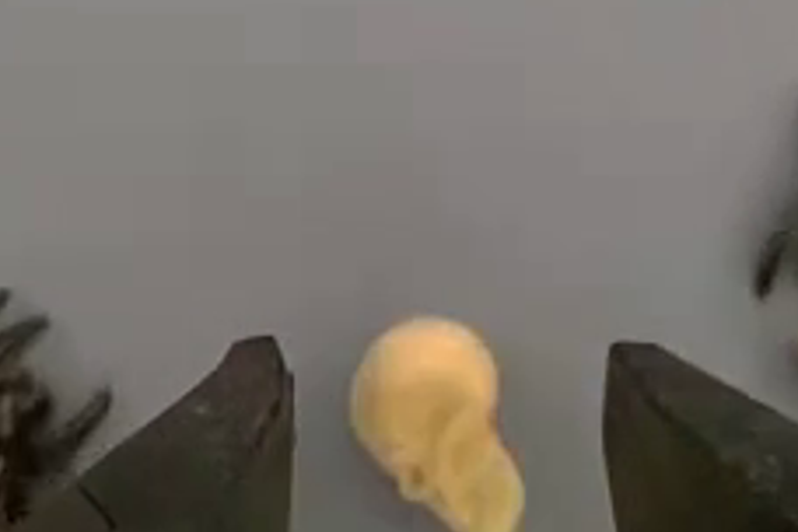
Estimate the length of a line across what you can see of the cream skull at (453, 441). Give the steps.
Real size ≈ 1.3 cm
Opposite edges: (373, 460), (499, 431)
Size in pixels = sqrt((499 - 373)^2 + (460 - 431)^2) = 129 px
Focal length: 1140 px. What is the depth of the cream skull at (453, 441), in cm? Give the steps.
Depth = focal length * real size / size in pixels = 1140 * 1.3 / 129 = 11.5 cm
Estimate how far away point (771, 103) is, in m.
0.136
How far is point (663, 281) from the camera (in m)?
0.130
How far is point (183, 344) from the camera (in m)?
0.125
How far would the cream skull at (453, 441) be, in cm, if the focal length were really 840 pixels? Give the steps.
Depth = focal length * real size / size in pixels = 840 * 1.3 / 129 = 8.5 cm
